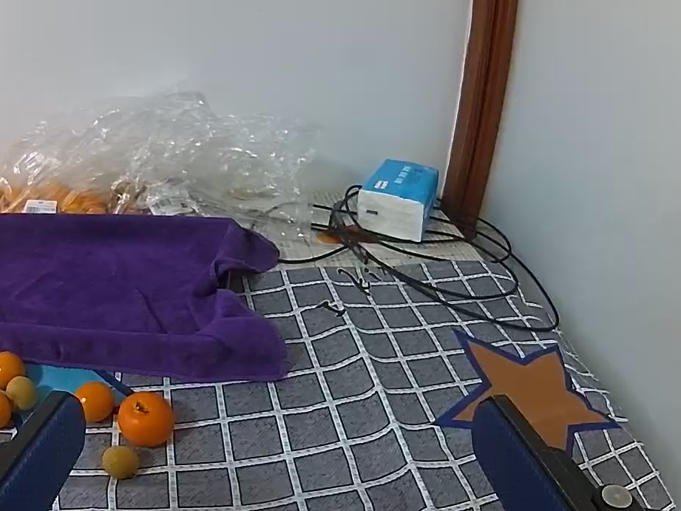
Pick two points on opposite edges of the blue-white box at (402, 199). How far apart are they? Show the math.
Physical span: about 9.2 cm
Edges: (361, 188), (431, 207)
Span in pixels = sqrt((431 - 361)^2 + (207 - 188)^2) = 73 px
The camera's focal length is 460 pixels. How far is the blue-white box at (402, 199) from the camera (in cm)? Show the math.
Distance = focal length * physical span / span in pixels = 460 * 9.2 / 73 = 58.0 cm
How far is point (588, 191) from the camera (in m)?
0.45
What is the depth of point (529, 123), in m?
0.55
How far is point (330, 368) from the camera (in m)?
0.38
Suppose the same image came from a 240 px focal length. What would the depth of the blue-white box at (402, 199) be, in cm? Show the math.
Distance = focal length * physical span / span in pixels = 240 * 9.2 / 73 = 30.2 cm
